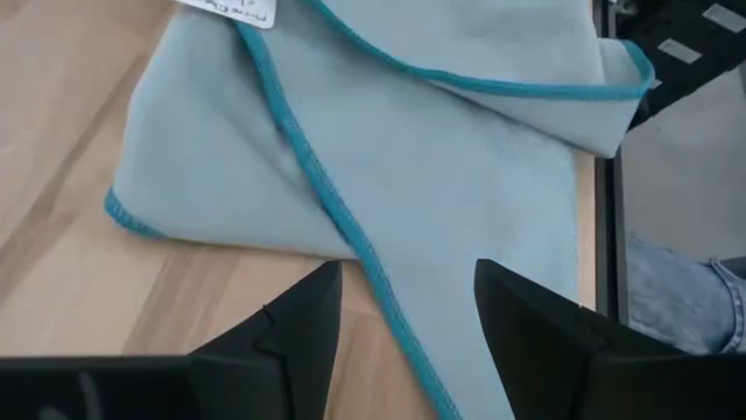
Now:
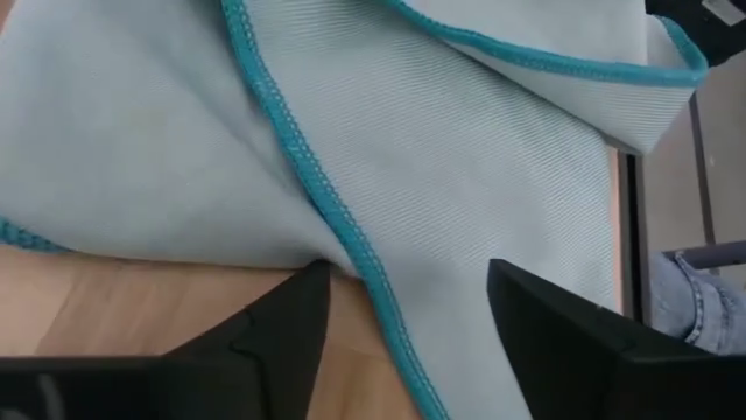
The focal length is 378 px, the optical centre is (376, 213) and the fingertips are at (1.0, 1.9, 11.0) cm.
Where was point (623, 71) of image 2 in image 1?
[578, 91]
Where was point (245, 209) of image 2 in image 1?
[275, 212]
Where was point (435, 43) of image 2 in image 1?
[418, 83]
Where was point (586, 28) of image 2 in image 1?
[546, 55]
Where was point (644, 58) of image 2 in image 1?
[600, 77]
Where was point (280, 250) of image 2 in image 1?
[300, 240]
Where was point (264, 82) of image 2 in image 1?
[288, 120]
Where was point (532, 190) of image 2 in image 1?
[503, 195]
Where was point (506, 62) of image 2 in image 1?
[476, 92]
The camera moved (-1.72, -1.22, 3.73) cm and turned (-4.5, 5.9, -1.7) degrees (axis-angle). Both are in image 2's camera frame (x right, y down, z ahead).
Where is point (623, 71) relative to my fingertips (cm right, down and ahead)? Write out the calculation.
In image 1: (578, 91)
Lens distortion: small
With the camera's turn undone = (578, 91) rotated by (4.5, -5.9, 1.7) degrees = (539, 70)
Parallax in x = 539 - 623 = -84 px
Pixels from centre = 539 - 376 = 163 px
Depth = (focal length · move right - pixels from centre · move ahead) / parallax = (378 · (-1.72) - 163 · 3.73) / (-84) = (-650.16 - 607.99) / (-84) = -1258.15 / (-84) = 15.0 cm
Right of the camera = (x - centre x) · depth / focal length = (623 - 376) · 15.0 / 378 = 9.8 cm
Down from the camera = (y - centre y) · depth / focal length = (71 - 213) · 15.0 / 378 = -5.6 cm
Offset = (right, down, depth) - fingertips = (9.8, -5.6, 15.0) - (1.0, 1.9, 11.0) = (8.8, -7.5, 4.0) cm
Between the fingers? no
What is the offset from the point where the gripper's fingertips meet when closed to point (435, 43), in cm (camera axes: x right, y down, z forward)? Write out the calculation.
In image 1: (418, 83)
Lens distortion: small
With the camera's turn undone = (418, 83) rotated by (4.5, -5.9, 1.7) degrees = (384, 51)
Parallax in x = 384 - 435 = -51 px
Pixels from centre = 384 - 376 = 8 px
Depth = (focal length · move right - pixels from centre · move ahead) / parallax = (378 · (-1.72) - 8 · 3.73) / (-51) = (-650.16 - 29.84) / (-51) = -680 / (-51) = 13.3 cm
Right of the camera = (x - centre x) · depth / focal length = (435 - 376) · 13.3 / 378 = 2.1 cm
Down from the camera = (y - centre y) · depth / focal length = (43 - 213) · 13.3 / 378 = -6.0 cm
Offset = (right, down, depth) - fingertips = (2.1, -6.0, 13.3) - (1.0, 1.9, 11.0) = (1.1, -7.9, 2.3) cm
Between the fingers? no
